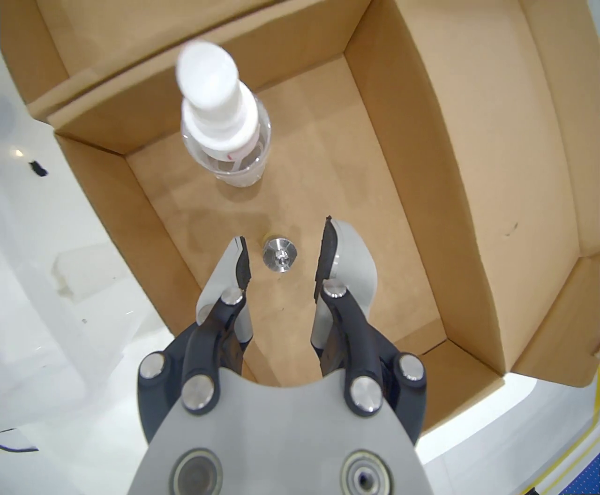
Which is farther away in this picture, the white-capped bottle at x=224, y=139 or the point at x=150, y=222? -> the point at x=150, y=222
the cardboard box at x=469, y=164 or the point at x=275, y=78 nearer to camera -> the cardboard box at x=469, y=164
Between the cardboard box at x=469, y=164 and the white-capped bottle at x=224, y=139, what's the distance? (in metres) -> ~0.162 m
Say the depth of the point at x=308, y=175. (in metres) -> ~0.197 m
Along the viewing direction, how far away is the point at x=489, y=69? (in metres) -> ~0.156 m
